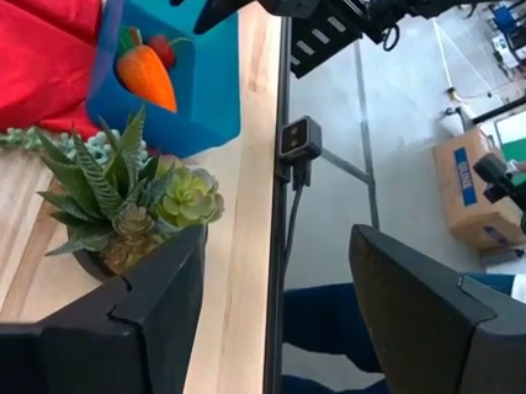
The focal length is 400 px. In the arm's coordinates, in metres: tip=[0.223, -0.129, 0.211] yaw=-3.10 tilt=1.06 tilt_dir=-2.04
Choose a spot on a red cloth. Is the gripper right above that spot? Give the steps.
Red cloth: at (6, 4)
Spot straight below the gripper: (38, 336)
Error right in the picture ≈ -0.089 m
Error up in the picture ≈ 0.248 m
Picture right, in the arm's axes = (cos(yaw), sin(yaw)) = (cos(-3.10), sin(-3.10)) = (-0.999, -0.042)
Picture up, in the arm's axes = (-sin(yaw), cos(yaw)) = (0.042, -0.999)
Move = error right × picture right + error up × picture up = -0.089 × (-0.999, -0.042) + 0.248 × (0.042, -0.999) = (0.099, -0.244) m
New position = tip + move = (0.223, -0.129) + (0.099, -0.244) = (0.322, -0.373) m
Distance to move = √(0.099² + (-0.244)²) = 0.263 m
Lined up (within 0.02 m)? 0.263 ≥ 0.02, so no
